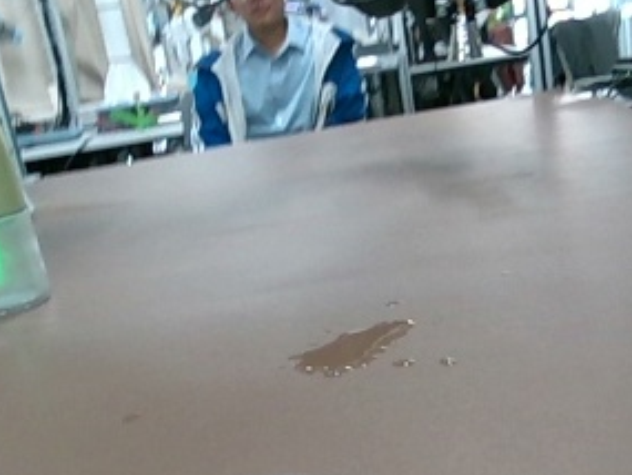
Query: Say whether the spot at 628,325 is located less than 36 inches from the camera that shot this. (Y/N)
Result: Y.
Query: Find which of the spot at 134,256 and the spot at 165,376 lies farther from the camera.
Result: The spot at 134,256 lies farther out.
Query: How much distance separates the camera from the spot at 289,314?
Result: The camera is 24.3 inches from the spot at 289,314.
